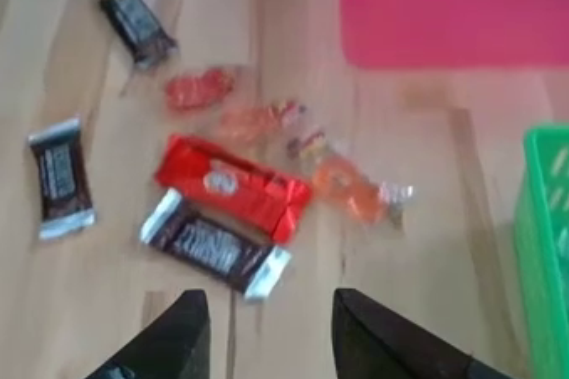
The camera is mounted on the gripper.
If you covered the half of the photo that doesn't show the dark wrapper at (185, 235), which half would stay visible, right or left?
left

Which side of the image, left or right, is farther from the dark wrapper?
right

